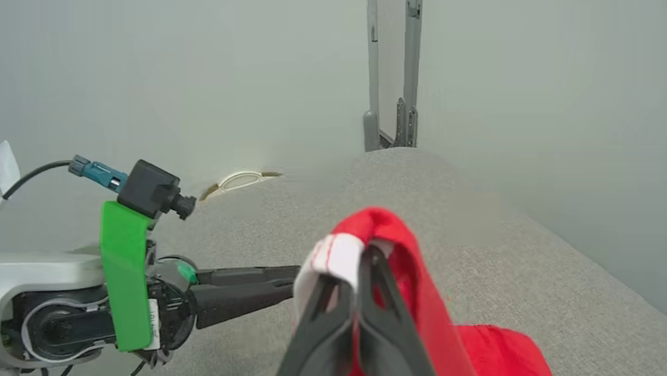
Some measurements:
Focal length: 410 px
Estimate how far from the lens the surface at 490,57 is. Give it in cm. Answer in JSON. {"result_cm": 77.9}
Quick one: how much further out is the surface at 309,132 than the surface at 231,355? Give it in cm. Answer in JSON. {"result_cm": 58.0}
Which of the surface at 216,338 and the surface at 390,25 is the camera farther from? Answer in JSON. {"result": "surface at 390,25"}
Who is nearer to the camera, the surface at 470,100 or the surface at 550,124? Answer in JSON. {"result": "surface at 550,124"}
